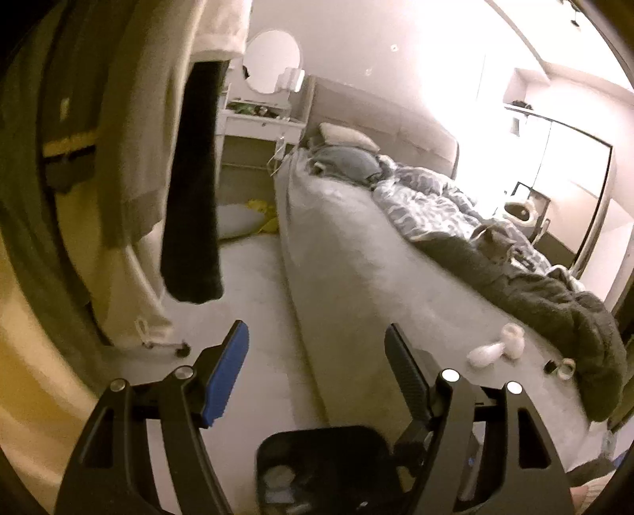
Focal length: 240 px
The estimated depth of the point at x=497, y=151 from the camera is 188.0 cm.
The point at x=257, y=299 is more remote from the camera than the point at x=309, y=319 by 24.1 cm.
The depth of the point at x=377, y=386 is 37.5 cm.
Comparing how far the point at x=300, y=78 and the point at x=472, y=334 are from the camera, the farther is the point at x=300, y=78.
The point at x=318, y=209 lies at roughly 85.8 cm from the camera.
